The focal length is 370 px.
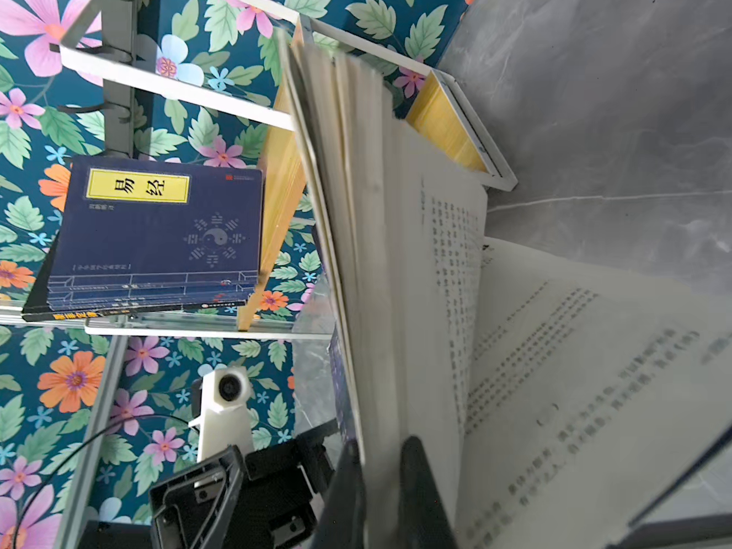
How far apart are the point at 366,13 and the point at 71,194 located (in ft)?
1.33

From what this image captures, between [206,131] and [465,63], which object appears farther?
[206,131]

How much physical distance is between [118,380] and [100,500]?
206mm

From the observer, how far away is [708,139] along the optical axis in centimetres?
22.1

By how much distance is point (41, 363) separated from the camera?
818mm

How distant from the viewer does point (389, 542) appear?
81 millimetres

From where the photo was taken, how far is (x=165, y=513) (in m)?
0.25

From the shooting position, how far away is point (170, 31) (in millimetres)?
472

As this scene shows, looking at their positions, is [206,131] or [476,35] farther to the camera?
[206,131]

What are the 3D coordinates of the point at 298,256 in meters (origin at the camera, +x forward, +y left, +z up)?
(0.851, 0.150, 0.041)

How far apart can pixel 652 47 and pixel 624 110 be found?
0.143 feet

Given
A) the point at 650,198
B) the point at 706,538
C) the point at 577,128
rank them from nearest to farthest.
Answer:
1. the point at 706,538
2. the point at 650,198
3. the point at 577,128

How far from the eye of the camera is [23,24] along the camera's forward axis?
442 mm

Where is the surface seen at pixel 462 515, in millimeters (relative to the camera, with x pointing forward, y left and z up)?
(110, -28, -63)

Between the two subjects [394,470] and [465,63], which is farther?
[465,63]

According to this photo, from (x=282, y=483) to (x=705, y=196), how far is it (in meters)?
0.36

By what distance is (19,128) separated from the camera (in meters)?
0.54

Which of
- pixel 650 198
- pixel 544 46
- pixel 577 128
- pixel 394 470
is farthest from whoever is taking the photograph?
pixel 544 46

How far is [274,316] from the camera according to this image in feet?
3.36

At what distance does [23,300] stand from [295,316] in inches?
22.80

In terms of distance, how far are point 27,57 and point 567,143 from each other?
642 millimetres

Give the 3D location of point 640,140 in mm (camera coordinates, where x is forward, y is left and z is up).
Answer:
(258, -200, 92)

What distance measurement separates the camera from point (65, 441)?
0.77 metres
